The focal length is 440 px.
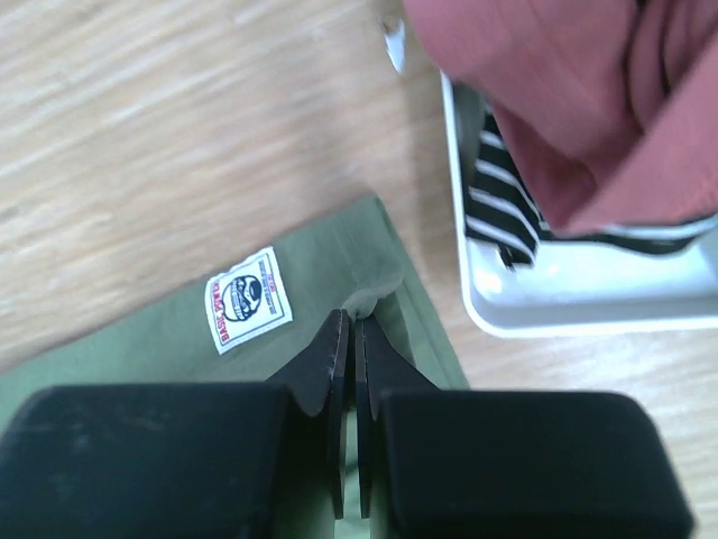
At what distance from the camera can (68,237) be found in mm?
236

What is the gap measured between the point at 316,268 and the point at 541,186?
110 mm

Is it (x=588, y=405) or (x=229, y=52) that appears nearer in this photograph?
(x=588, y=405)

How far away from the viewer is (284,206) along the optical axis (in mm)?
213

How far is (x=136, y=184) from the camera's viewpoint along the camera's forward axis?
8.83 inches

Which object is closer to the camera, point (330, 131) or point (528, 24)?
point (528, 24)

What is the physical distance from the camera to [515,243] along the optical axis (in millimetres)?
144

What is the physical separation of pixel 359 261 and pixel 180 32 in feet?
0.457

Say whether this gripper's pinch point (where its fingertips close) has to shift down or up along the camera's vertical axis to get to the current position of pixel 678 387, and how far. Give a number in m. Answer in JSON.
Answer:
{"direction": "down", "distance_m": 0.036}

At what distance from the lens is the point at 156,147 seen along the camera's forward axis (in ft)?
0.720

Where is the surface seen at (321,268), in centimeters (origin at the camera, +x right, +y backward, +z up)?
(-1.9, -21.1, 0.0)

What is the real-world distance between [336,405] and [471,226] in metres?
0.095

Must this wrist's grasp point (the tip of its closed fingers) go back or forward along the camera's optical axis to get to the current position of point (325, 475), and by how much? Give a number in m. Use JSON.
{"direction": "back", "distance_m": 0.088}

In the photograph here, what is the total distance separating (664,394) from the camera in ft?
0.652

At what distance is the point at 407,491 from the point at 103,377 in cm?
26.0

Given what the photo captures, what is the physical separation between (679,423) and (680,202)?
0.152m

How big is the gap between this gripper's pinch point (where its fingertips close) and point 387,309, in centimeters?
5.9

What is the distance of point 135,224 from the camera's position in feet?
0.748

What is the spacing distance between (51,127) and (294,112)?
13.3 cm

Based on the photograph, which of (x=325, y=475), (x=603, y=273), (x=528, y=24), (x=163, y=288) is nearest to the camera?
(x=325, y=475)

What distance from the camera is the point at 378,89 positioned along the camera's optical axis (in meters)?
0.198

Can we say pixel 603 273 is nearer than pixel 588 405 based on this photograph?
No

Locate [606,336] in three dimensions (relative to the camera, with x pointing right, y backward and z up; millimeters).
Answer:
(112, -199, -31)

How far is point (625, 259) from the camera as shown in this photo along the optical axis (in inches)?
6.59

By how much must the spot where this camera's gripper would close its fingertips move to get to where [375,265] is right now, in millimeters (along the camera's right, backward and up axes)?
(10, -56, 20)

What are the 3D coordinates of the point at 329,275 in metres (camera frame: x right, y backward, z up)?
(-0.015, -0.211, -0.003)

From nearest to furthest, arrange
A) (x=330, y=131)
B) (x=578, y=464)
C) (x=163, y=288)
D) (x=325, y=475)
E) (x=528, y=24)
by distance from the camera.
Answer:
1. (x=578, y=464)
2. (x=325, y=475)
3. (x=528, y=24)
4. (x=330, y=131)
5. (x=163, y=288)
